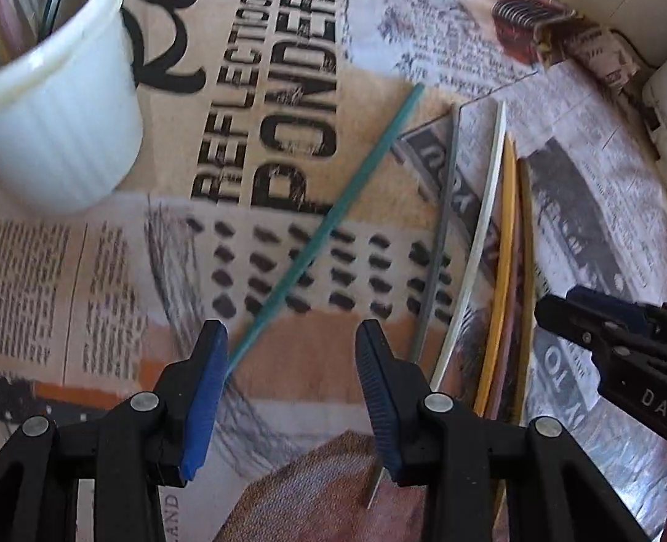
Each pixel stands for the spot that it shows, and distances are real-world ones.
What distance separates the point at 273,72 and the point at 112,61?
113mm

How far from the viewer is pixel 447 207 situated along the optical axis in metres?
0.198

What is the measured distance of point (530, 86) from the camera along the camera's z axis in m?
0.265

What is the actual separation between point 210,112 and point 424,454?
184mm

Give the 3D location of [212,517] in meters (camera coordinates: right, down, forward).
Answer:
(-0.047, 0.106, 0.129)

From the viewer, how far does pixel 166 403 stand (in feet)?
0.259

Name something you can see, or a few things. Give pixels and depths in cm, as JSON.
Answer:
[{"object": "white ribbed cup", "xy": [28, 98], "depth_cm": 7.5}, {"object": "newspaper-print cloth", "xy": [47, 271], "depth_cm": 13.7}]

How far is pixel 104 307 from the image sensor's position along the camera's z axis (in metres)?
0.141

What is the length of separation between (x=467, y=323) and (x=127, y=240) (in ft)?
0.554

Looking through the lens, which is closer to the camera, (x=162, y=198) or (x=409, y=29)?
(x=162, y=198)

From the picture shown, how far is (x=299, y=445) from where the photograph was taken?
0.148 metres

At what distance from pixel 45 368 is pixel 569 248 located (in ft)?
0.994

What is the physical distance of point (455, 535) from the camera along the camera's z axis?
0.048 m

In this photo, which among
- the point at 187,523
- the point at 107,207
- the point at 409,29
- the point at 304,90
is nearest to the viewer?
the point at 187,523

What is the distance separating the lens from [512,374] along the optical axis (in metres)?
0.183

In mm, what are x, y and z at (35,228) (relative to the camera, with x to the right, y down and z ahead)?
(-142, -17, 140)

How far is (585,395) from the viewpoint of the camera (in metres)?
0.194

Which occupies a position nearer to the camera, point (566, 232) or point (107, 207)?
point (107, 207)
